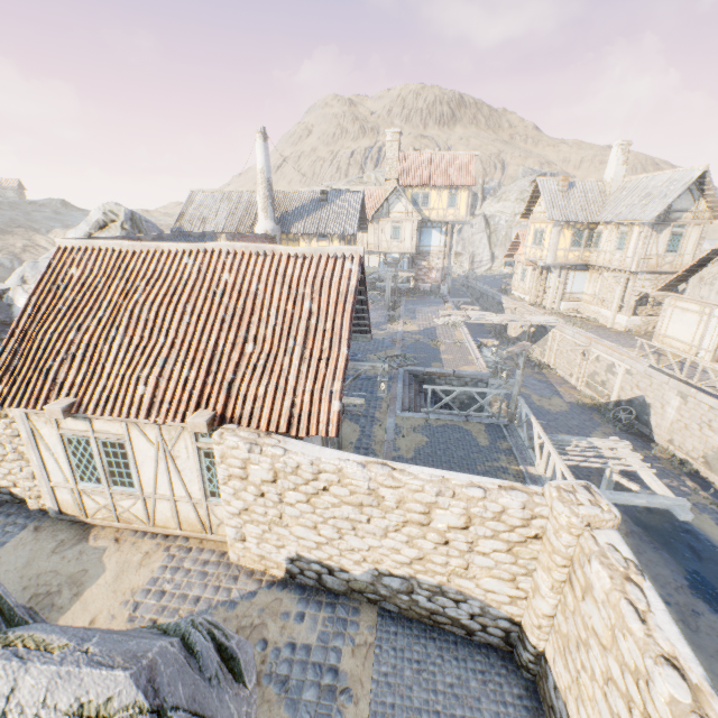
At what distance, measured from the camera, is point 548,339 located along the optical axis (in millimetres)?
27203

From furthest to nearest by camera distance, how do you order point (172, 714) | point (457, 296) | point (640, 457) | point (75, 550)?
point (457, 296), point (640, 457), point (75, 550), point (172, 714)

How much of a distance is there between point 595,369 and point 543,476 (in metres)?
15.8

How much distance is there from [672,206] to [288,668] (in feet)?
97.3

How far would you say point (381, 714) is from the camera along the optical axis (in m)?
5.14

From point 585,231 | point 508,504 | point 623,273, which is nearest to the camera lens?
point 508,504

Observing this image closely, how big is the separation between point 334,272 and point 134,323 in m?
4.54

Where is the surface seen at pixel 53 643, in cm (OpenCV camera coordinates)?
(-273, 254, 321)

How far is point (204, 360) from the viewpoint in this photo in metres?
7.37

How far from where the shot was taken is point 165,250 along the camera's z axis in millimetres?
8750

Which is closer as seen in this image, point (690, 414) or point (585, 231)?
point (690, 414)

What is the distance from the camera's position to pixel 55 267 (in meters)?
8.79

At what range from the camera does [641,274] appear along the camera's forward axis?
923 inches

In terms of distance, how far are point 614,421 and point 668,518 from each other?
6975 millimetres

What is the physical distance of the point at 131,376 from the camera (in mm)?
7336

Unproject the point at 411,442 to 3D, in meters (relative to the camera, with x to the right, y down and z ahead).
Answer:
(1.68, 2.69, 11.56)

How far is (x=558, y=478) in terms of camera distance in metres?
8.85

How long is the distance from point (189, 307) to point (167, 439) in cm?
286

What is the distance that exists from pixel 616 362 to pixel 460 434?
13954 millimetres

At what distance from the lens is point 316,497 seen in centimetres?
612

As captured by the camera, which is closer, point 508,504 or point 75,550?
point 508,504

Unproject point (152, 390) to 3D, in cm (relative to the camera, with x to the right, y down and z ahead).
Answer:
(-410, 63, 712)

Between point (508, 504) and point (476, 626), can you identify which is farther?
point (476, 626)
